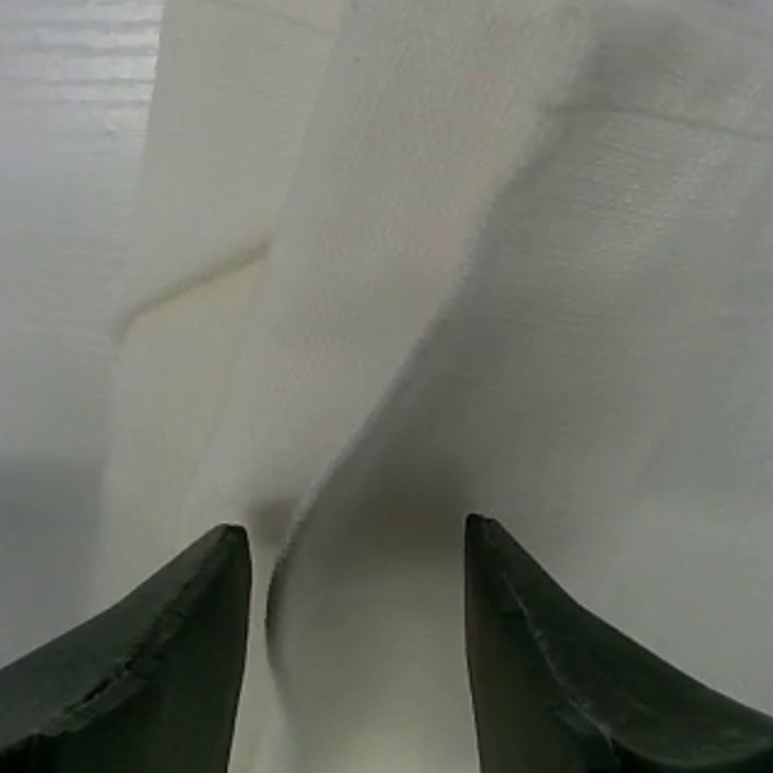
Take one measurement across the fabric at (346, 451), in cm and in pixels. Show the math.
Real size ≈ 10.6 cm
Endpoints: (120, 366), (620, 556)
Size in pixels = √((620 - 120)² + (556 - 366)²) = 535 px
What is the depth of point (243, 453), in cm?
18.3
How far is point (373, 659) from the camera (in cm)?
19.3
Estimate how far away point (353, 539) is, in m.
0.18
